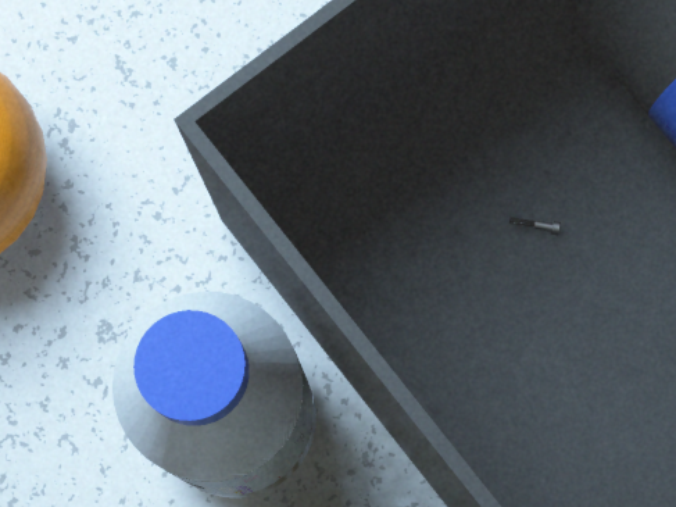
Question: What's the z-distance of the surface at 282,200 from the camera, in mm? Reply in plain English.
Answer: The range from the camera to the surface at 282,200 is 558 millimeters.

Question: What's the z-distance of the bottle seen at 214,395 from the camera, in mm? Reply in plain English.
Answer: The range from the camera to the bottle seen at 214,395 is 424 millimeters.

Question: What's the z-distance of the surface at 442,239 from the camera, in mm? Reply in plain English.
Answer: The range from the camera to the surface at 442,239 is 553 millimeters.

